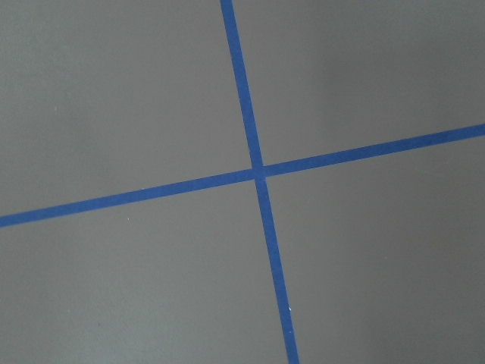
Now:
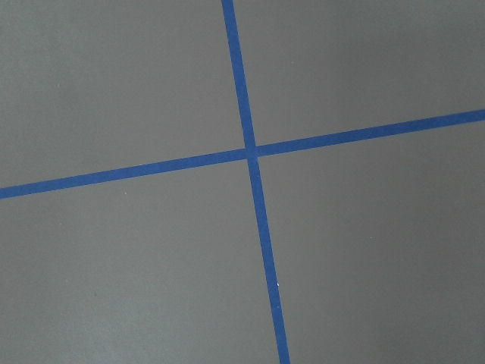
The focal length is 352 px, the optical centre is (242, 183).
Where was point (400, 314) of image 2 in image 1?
[417, 335]
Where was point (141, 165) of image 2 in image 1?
[144, 189]
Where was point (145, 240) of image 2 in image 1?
[149, 267]
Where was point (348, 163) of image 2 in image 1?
[359, 181]
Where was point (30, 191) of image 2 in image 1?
[28, 219]
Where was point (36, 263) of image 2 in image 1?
[36, 294]
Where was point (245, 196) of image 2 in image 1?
[253, 218]
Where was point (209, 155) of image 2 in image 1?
[215, 177]
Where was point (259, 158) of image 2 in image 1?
[267, 178]
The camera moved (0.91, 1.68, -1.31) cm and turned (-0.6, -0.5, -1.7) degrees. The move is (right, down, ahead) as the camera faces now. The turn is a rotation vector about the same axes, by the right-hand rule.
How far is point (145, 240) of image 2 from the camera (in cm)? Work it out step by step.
In image 1: (149, 267)
Lens distortion: small
Without the rotation = (149, 267) rotated by (0.6, 0.5, 1.7) degrees = (150, 260)
Shift in y = 260 - 240 = 20 px
Pixels from centre = 260 - 183 = 77 px
Depth = (focal length × move down - pixels from centre × move ahead) / shift = (352 × 1.68 - 77 × (-1.31)) / 20 = (591.36 - (-100.87)) / 20 = 692.23 / 20 = 34.6 cm
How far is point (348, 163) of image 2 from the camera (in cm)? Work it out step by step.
In image 1: (359, 181)
Lens distortion: small
Without the rotation = (359, 181) rotated by (0.6, 0.5, 1.7) degrees = (362, 181)
Shift in y = 181 - 163 = 18 px
Pixels from centre = 181 - 183 = -2 px
Depth = (focal length × move down - pixels from centre × move ahead) / shift = (352 × 1.68 - (-2) × (-1.31)) / 18 = (591.36 - 2.62) / 18 = 588.74 / 18 = 32.7 cm
